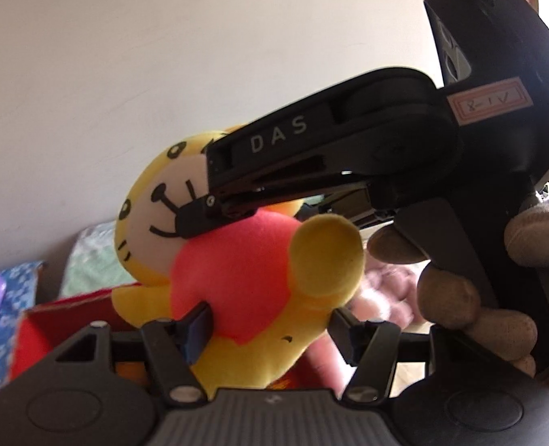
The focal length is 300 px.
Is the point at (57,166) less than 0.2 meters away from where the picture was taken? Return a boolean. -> false
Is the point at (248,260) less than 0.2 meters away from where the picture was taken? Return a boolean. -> true
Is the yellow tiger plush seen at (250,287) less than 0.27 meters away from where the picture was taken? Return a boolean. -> true
